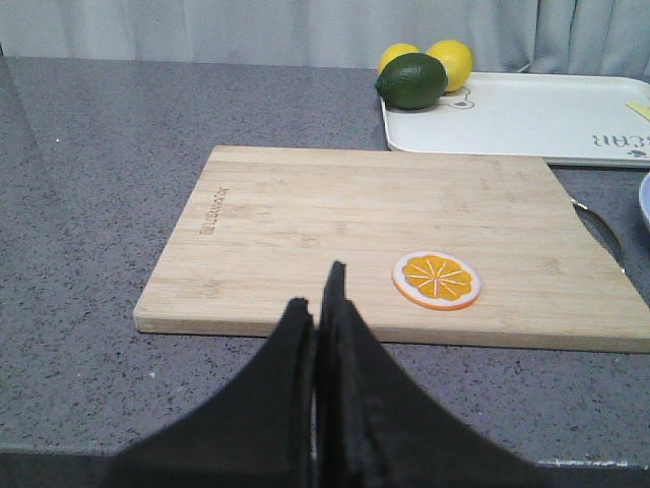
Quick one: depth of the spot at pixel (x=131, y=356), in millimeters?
304 millimeters

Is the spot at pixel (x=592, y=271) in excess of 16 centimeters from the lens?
yes

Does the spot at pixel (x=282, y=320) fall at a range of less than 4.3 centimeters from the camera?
no

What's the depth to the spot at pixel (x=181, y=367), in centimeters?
29.8 centimeters

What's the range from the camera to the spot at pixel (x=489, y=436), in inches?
10.4 inches

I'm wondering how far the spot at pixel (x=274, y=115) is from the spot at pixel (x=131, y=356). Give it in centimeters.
38.8 centimeters

